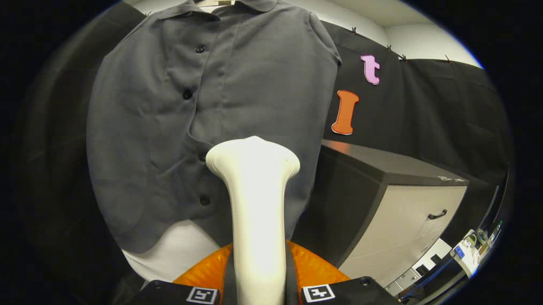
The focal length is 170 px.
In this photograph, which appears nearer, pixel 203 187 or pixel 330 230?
pixel 203 187

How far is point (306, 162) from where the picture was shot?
11.76 inches

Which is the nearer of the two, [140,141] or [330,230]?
[140,141]

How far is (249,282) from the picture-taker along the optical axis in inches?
2.95

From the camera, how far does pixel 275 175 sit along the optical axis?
137mm

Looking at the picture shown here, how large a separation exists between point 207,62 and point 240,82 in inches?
2.69

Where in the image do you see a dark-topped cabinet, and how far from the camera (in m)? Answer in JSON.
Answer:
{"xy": [395, 203], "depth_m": 0.216}

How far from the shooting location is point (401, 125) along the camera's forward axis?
1185 mm

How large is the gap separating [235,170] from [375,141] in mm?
1353

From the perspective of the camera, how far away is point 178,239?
27.3 cm

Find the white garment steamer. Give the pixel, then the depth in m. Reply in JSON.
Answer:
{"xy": [257, 224], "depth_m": 0.107}

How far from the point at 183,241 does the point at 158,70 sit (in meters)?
0.38

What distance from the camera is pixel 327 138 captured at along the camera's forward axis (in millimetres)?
1137

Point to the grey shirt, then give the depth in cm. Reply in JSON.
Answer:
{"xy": [214, 118], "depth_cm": 25.3}

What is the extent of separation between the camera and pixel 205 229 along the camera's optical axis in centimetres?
27.5

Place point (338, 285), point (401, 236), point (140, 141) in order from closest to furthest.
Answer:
point (338, 285) → point (140, 141) → point (401, 236)

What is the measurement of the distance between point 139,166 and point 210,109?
15.7 centimetres

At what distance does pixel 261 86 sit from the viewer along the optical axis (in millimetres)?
263

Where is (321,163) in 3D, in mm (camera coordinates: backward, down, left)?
(-362, 26, -106)

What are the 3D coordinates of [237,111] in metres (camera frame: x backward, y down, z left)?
(-0.262, -0.074, 0.051)
